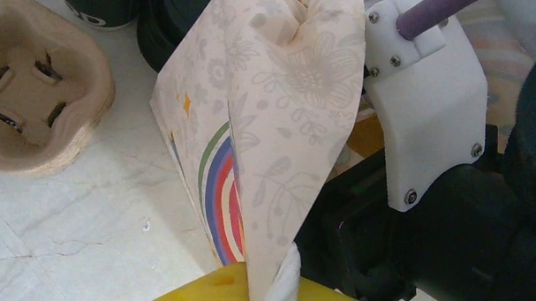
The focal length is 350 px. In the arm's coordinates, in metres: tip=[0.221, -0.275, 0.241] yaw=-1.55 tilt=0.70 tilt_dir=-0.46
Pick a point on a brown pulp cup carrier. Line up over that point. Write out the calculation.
Brown pulp cup carrier: pixel (42, 84)
Going straight down, the gripper lands at: (157, 230)
Offset right in the image ≈ -0.091 m
Offset up in the image ≈ 0.111 m
Image right, in the arm's axes = (cos(yaw), sin(yaw)) = (cos(-1.55), sin(-1.55)) = (0.021, -1.000)
Image up, in the arm's axes = (-sin(yaw), cos(yaw)) = (1.000, 0.021)
Move = offset right · image right + offset up · image up = -0.091 · (0.021, -1.000) + 0.111 · (1.000, 0.021) = (0.109, 0.093) m
Goal = tip + move = (0.221, -0.275) + (0.109, 0.093) = (0.330, -0.182) m
Distance to move = √(0.109² + 0.093²) = 0.143 m
Already lined up (within 0.02 m)? 0.143 ≥ 0.02, so no
